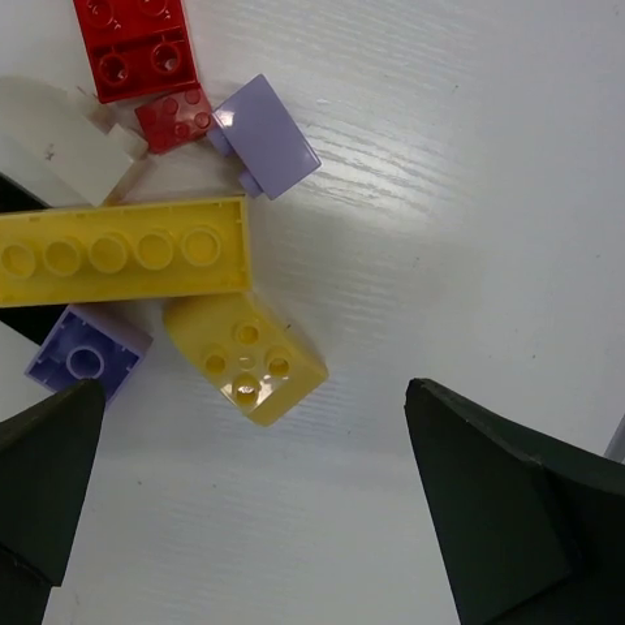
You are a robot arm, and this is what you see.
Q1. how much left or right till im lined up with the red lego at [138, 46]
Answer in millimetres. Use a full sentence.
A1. Lining my fingers up with the red lego at [138, 46] takes a sideways move of 34 mm to the left.

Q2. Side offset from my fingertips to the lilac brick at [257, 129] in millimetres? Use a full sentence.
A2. The side-to-side move that centers the gripper on the lilac brick at [257, 129] is 2 mm to the right.

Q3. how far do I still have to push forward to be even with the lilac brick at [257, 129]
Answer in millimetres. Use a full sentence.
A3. The approach-axis offset between the TCP and the lilac brick at [257, 129] is 57 mm.

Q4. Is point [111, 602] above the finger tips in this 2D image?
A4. No.

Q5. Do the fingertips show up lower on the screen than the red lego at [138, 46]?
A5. Yes.

